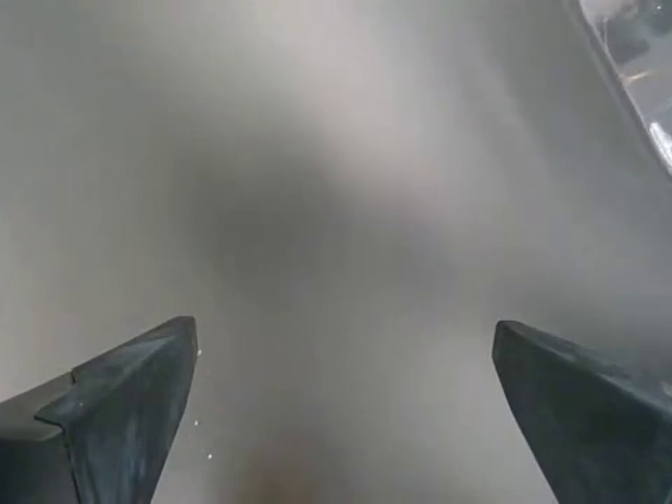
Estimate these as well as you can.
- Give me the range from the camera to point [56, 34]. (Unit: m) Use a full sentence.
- Point [56, 34] is at a depth of 0.172 m.
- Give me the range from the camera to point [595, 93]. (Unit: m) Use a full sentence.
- Point [595, 93] is at a depth of 0.195 m.
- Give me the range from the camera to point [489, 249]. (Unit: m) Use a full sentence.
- Point [489, 249] is at a depth of 0.205 m.
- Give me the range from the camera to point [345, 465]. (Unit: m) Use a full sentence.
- Point [345, 465] is at a depth of 0.221 m.
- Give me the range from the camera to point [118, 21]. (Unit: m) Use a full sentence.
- Point [118, 21] is at a depth of 0.173 m.
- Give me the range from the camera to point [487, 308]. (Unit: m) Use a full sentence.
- Point [487, 308] is at a depth of 0.211 m.
